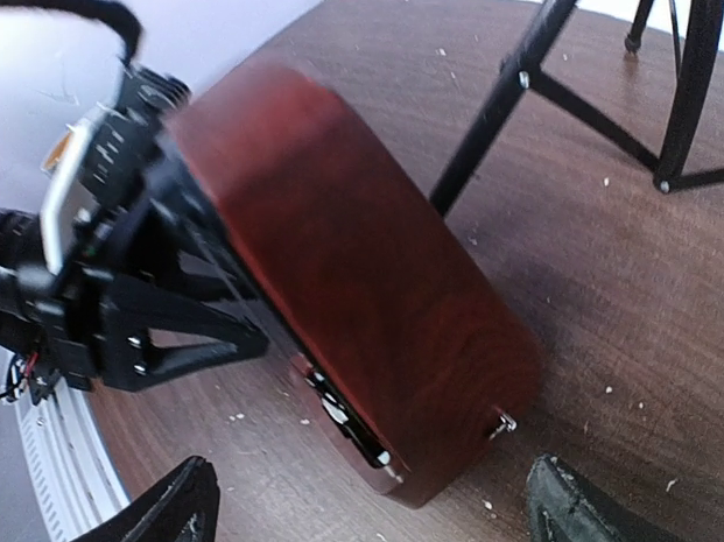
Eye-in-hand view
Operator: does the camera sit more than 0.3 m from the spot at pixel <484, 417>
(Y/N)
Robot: N.
